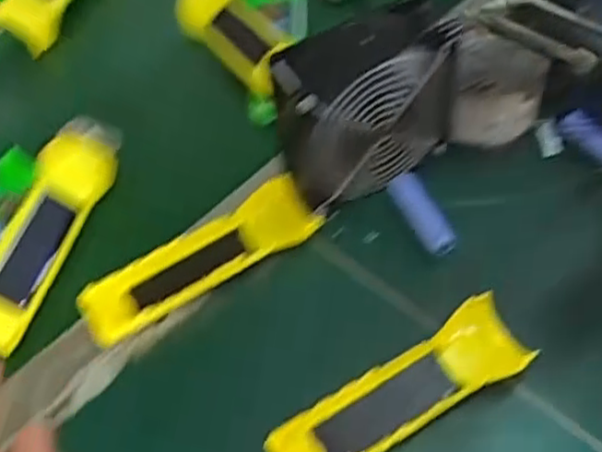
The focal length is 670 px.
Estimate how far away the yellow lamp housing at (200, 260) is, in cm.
45.4
